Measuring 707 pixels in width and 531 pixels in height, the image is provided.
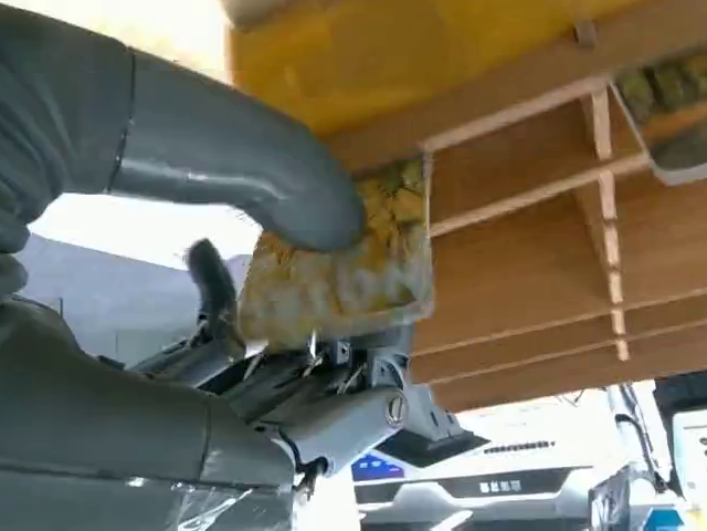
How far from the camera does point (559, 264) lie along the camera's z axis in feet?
0.664

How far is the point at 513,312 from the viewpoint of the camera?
20.3cm

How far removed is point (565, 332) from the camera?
0.693 ft

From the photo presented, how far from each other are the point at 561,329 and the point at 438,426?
1306mm

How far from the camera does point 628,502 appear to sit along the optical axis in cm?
565.9

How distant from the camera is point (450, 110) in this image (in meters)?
0.130

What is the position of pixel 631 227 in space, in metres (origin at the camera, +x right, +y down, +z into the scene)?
(0.115, -0.016, 0.196)

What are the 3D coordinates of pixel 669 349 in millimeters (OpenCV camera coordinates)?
(146, 39, 217)

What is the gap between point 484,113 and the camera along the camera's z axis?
126 millimetres

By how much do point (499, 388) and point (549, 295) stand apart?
0.221 ft

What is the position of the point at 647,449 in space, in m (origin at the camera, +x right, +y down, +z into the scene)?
(1.227, 0.768, 1.955)

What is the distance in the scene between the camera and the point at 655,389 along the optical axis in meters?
1.883

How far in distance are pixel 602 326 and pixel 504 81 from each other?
0.429 feet

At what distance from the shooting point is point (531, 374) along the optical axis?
0.238m

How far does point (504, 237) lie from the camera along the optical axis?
217 millimetres

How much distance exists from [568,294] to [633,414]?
7.209ft
